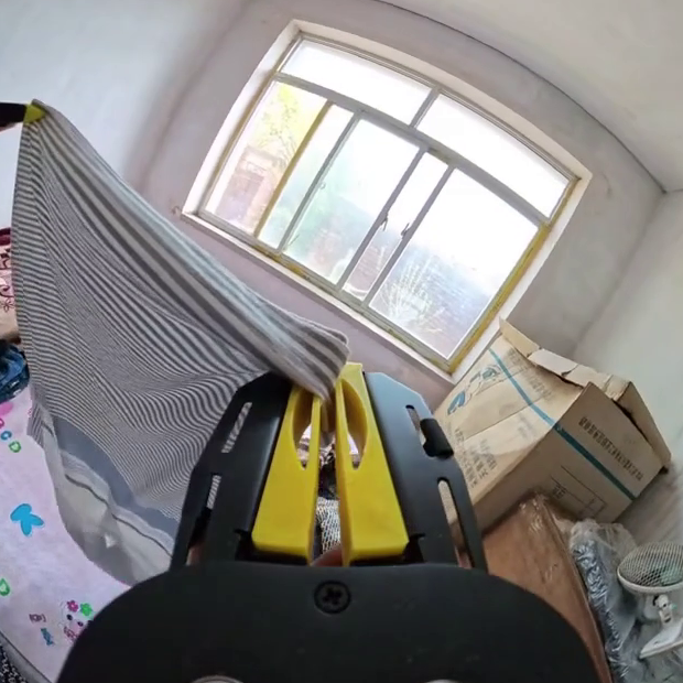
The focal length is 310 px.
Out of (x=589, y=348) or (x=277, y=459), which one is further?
(x=589, y=348)

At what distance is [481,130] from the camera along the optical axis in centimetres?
185.5

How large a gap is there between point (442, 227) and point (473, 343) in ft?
2.900

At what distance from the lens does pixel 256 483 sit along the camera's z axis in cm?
6.7

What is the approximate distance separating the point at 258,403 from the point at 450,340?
2.404m

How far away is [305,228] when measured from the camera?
2.320 meters

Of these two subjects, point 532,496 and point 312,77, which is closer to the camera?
point 532,496

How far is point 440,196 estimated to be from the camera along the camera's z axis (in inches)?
80.92

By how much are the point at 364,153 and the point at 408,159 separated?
0.325m

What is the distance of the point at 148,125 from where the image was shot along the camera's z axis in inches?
71.82

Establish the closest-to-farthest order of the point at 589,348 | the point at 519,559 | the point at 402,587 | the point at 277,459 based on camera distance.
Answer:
the point at 402,587, the point at 277,459, the point at 519,559, the point at 589,348

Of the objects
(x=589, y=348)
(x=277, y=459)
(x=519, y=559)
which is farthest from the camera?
(x=589, y=348)

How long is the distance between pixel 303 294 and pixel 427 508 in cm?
217.7

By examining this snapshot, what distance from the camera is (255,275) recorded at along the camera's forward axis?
7.244ft

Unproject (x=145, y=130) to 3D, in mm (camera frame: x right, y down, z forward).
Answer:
(-1525, -1709, 1845)

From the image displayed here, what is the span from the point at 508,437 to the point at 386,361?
1.200 metres

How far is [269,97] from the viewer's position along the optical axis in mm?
2040

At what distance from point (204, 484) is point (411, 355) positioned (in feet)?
7.155

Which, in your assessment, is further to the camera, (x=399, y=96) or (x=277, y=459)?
(x=399, y=96)

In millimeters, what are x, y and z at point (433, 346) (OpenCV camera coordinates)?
(717, 35, 2366)

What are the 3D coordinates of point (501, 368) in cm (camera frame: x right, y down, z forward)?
(88.1, 14.0, 157.8)

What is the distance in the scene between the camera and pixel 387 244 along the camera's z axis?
2.226m

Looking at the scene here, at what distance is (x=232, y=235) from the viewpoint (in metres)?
2.333
